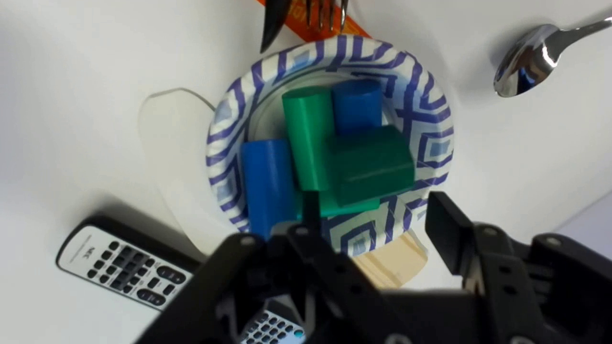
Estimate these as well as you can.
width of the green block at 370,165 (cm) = 4.4
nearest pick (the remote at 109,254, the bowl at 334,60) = bowl
